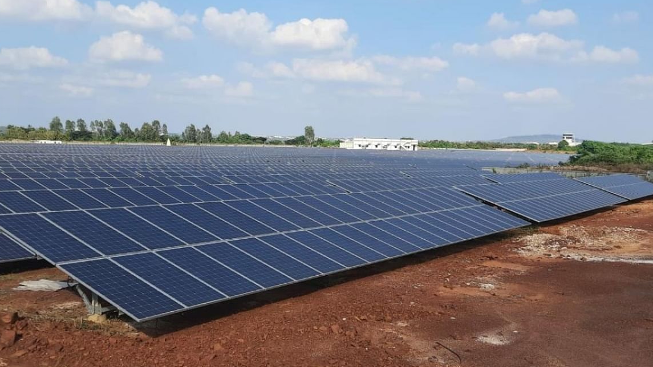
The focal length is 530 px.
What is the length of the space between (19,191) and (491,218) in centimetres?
1973

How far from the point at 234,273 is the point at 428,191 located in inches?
674

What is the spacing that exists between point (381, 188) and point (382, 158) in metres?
52.6

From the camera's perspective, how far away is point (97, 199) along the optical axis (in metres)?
18.5

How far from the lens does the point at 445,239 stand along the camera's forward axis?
20253mm

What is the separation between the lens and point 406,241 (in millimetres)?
18777

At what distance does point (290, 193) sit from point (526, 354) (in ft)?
43.7

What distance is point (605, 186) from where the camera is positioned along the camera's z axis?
143ft

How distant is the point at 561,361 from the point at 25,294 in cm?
1349

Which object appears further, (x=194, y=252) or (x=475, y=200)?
(x=475, y=200)

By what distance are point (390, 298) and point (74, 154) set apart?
46957 millimetres

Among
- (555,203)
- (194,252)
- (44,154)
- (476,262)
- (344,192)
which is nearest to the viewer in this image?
(194,252)

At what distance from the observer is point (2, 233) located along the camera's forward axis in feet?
53.0

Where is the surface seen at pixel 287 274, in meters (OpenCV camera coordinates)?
(-1.00, 2.36, 13.71)

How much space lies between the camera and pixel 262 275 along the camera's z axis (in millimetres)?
13229

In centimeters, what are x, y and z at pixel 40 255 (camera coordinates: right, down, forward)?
(-613, 154, 1138)

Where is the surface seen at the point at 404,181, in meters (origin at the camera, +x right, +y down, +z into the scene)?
(4.60, -0.12, 31.29)

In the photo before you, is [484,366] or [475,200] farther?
[475,200]

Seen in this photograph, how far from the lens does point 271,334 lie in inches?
471

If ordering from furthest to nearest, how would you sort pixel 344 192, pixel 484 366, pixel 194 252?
pixel 344 192 > pixel 194 252 > pixel 484 366

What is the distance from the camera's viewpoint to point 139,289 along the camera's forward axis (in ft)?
36.3

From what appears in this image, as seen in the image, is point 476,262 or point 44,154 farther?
point 44,154

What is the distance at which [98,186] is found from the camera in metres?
23.0
